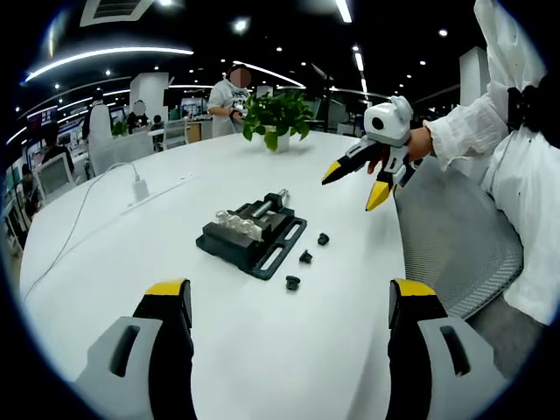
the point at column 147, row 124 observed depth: 288.4 cm
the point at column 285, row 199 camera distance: 43.1 cm
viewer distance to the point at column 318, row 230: 32.9 cm
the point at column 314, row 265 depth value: 25.2 cm
